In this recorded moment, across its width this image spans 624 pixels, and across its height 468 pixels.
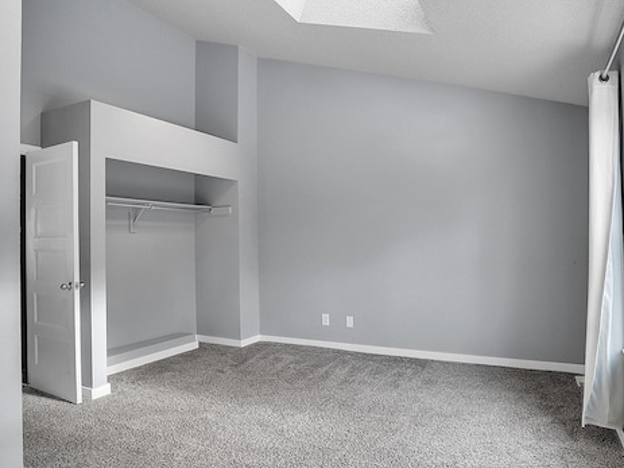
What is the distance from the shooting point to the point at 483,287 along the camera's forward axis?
4008mm

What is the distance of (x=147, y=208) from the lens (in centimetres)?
438

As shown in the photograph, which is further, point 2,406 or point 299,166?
point 299,166

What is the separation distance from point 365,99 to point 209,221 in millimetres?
2110

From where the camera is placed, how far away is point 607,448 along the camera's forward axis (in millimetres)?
2340

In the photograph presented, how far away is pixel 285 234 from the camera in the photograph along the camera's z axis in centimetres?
496

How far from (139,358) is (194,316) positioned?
2.99 feet

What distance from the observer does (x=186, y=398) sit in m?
3.41

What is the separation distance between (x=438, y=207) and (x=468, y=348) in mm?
1361

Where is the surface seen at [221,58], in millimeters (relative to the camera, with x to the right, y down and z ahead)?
(-949, -1876, 4976)

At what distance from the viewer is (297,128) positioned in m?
4.90

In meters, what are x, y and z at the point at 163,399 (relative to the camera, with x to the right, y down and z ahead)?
(-1.07, 1.21, 3.39)

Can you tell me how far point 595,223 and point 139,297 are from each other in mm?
3923

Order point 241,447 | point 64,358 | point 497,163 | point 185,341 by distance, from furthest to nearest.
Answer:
point 185,341 → point 497,163 → point 64,358 → point 241,447

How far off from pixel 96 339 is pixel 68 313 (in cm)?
32

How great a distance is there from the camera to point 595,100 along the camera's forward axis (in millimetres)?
2483

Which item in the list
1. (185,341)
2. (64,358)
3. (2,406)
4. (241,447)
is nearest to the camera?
(2,406)

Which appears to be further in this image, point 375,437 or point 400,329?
point 400,329

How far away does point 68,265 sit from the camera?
10.7 feet

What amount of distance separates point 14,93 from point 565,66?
3196 mm

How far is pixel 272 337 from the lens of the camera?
5.03 meters

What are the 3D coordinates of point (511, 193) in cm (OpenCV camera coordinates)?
(180, -36, 390)
